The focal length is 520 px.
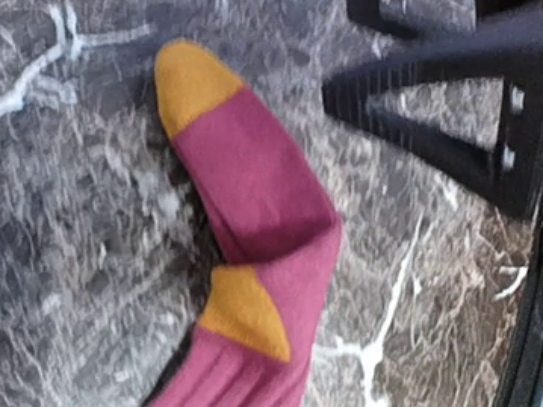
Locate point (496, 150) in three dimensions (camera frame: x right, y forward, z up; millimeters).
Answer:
(72, 155, 16)

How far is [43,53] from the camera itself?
0.217 m

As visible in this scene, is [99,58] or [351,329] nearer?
[99,58]

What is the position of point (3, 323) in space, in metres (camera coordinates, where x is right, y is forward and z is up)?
(-0.100, 0.175, -0.047)

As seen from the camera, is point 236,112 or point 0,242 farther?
point 236,112

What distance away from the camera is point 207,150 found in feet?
0.706

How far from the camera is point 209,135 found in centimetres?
21.5

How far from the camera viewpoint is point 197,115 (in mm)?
216

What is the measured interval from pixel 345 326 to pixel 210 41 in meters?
0.167

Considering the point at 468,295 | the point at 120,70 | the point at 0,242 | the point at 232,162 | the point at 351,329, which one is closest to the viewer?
the point at 0,242

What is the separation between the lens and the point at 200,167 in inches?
8.52

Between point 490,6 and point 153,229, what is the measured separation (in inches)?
6.85

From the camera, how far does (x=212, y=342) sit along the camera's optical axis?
21.2cm

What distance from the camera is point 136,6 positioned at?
255mm

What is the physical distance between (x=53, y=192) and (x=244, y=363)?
0.107 m

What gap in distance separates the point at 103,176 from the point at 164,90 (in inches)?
1.82

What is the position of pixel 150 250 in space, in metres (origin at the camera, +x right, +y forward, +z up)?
(-0.052, 0.218, -0.020)

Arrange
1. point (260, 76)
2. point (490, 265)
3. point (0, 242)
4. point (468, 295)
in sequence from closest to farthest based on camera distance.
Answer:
point (0, 242), point (260, 76), point (468, 295), point (490, 265)

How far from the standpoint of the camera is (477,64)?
0.137 metres

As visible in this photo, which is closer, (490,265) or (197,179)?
(197,179)

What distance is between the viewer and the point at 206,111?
21.7cm

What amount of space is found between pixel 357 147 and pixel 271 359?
149mm
